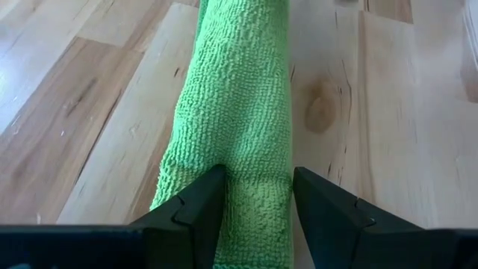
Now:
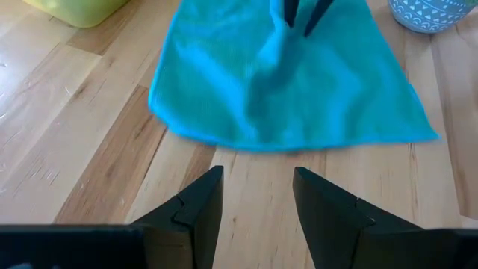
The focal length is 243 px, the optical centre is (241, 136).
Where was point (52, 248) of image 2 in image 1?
on the gripper
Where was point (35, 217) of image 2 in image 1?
out of view
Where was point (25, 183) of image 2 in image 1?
out of view
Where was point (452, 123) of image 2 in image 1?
out of view
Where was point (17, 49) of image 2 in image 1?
out of view
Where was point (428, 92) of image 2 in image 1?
out of view
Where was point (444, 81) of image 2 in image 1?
out of view
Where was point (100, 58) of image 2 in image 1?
out of view
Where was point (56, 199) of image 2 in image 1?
out of view
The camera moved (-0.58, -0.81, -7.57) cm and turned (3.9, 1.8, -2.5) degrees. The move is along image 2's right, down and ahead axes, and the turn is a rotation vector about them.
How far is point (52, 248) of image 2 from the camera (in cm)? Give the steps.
In image 1: it moves with the camera, so can't triangulate
Depth ≈ 3.4 cm
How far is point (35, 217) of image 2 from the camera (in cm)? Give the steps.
In image 1: out of view, so can't triangulate
Depth ≈ 15.9 cm
